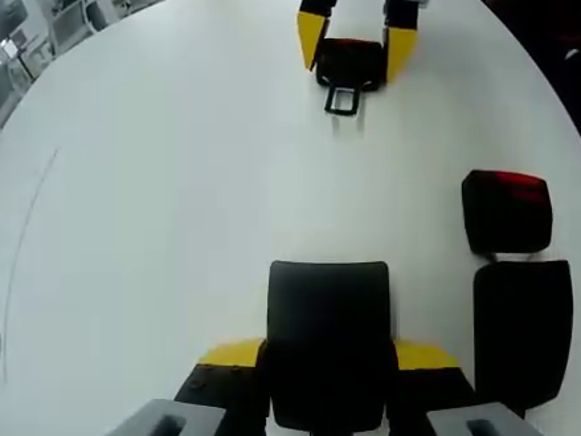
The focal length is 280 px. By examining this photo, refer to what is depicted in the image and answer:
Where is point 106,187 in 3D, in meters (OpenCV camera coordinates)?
(-0.152, -0.023, 0.194)

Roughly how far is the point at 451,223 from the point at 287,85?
0.161 m

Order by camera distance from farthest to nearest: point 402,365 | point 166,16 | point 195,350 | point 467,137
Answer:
point 166,16 → point 467,137 → point 195,350 → point 402,365

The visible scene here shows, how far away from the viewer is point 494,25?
0.760ft

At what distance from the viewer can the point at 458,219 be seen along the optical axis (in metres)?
0.141

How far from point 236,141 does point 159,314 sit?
0.407 feet

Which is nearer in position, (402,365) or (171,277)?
(402,365)

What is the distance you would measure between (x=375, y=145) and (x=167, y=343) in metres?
0.175

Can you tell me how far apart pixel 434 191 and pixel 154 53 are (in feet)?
1.160

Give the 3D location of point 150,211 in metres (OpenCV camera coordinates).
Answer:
(-0.097, -0.004, 0.176)

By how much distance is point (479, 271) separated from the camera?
11.8cm

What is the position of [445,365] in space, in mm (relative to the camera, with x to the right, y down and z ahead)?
(49, 50, 73)

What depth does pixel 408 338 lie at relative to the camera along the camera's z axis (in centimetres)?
12.0

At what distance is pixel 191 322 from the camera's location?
141 millimetres

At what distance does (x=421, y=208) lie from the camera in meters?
0.148

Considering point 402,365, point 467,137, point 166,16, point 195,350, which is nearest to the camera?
point 402,365

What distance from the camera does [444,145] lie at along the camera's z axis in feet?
0.537

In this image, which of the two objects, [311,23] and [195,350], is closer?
[195,350]

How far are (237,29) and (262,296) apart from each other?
29.3 cm

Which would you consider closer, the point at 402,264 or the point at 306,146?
the point at 402,264

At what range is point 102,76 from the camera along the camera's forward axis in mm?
295

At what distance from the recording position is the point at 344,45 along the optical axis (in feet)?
0.614

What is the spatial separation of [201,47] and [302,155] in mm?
209
